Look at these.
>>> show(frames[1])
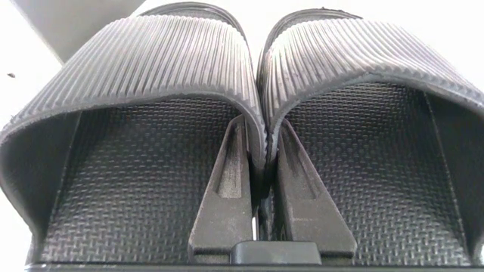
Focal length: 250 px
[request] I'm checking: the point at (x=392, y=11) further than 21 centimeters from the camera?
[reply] yes
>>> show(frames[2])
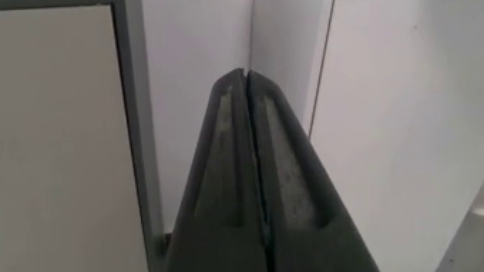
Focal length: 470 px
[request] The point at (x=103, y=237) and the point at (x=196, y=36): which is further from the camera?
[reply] The point at (x=196, y=36), by depth.
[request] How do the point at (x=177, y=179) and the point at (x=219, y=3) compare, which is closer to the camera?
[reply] The point at (x=219, y=3) is closer.
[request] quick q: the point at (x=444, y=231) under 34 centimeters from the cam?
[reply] no
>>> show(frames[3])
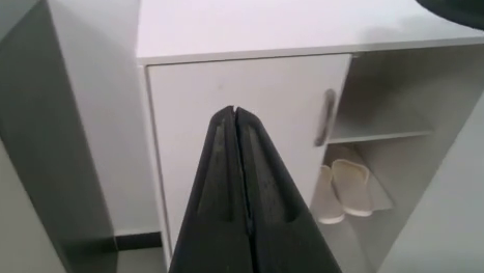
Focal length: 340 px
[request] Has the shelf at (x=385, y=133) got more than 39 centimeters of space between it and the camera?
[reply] yes
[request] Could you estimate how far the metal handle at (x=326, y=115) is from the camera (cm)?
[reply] Somewhere near 47.0 centimeters.
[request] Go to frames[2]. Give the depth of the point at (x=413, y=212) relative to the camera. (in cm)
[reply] Approximately 63.2 centimeters.
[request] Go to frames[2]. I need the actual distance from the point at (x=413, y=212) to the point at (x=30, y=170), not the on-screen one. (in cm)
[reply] They're about 47.8 centimeters apart.
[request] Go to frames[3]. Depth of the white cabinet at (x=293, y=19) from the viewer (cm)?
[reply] Estimated at 46.1 centimeters.
